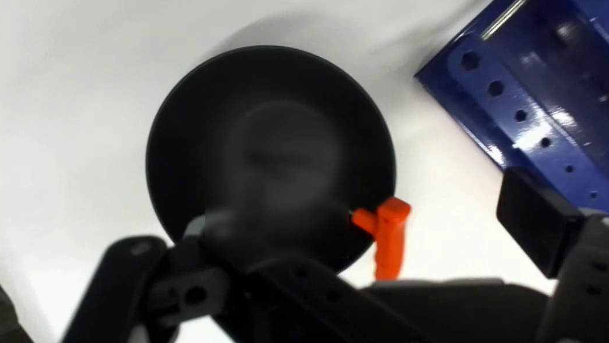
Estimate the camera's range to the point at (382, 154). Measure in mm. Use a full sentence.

In this image, the depth of the point at (382, 154) is roughly 340 mm.

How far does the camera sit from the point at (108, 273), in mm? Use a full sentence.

Measured from the camera, the point at (108, 273) is 96 mm away.

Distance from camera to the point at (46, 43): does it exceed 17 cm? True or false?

True

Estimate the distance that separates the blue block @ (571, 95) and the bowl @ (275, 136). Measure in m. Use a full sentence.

The estimated distance from the bowl @ (275, 136) to the blue block @ (571, 95) is 0.240 m.

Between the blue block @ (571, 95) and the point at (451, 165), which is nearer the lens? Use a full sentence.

Between the point at (451, 165) and the blue block @ (571, 95), the one closer to the camera is the blue block @ (571, 95).

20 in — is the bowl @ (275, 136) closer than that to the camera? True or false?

True

